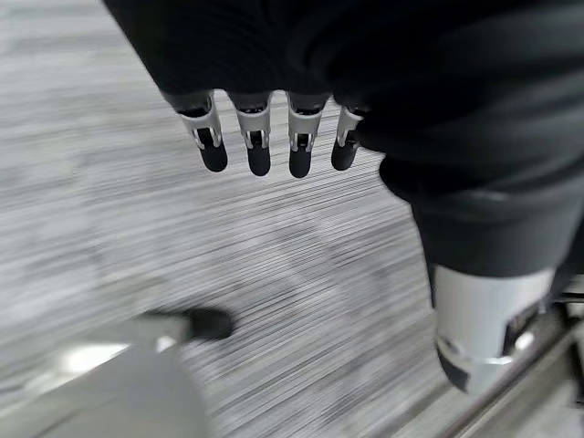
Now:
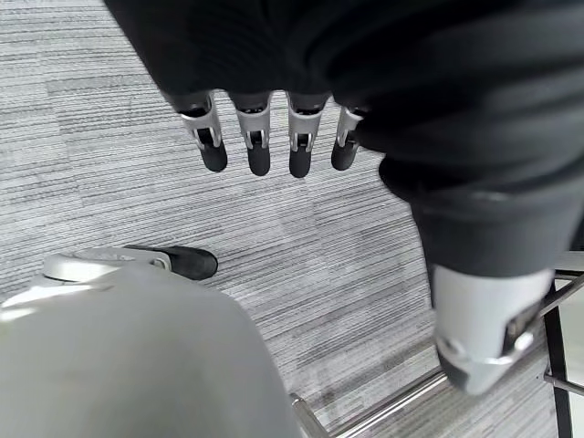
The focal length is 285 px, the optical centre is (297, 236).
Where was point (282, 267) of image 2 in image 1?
[299, 318]
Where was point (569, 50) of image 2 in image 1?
on the gripper
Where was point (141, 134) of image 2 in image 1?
[157, 199]
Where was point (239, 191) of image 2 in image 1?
[253, 244]
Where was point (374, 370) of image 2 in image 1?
[402, 417]
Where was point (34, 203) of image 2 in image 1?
[52, 277]
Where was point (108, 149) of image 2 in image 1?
[125, 216]
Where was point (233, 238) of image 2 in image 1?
[249, 292]
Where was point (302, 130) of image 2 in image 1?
on the gripper
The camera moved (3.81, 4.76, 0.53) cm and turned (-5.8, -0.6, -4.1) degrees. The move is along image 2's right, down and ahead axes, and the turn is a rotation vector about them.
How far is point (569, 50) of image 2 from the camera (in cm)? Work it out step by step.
In image 1: it moves with the camera, so can't triangulate
Depth by eye: about 3.3 cm
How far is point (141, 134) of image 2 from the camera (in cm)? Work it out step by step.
In image 1: (157, 199)
Lens distortion: small
Corrected for the turn = (157, 199) rotated by (5.8, 0.6, 4.1) degrees = (162, 159)
Shift in y = 159 - 134 = 25 px
Pixels from centre = 159 - 236 = -77 px
Depth = (focal length * move down - pixels from centre * move ahead) / shift = (285 * 4.76 - (-77) * 0.53) / 25 = (1356.6 - (-40.81)) / 25 = 1397.41 / 25 = 55.9 cm
